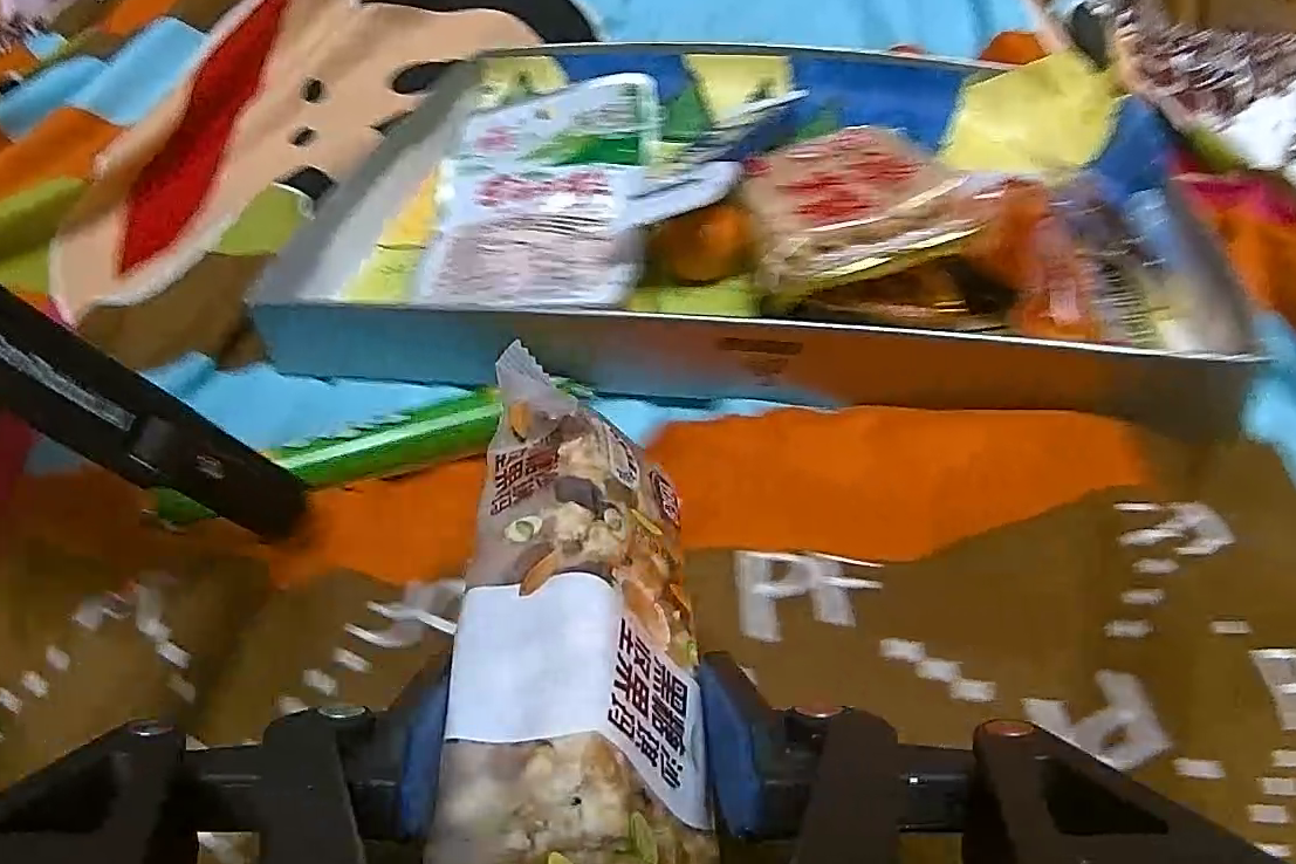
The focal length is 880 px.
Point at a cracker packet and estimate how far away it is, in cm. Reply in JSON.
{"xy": [573, 759], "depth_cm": 10.3}
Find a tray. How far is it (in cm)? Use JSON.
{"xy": [313, 330], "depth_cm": 29.7}
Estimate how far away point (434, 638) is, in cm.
19.6
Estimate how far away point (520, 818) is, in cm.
9.9
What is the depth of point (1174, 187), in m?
0.28
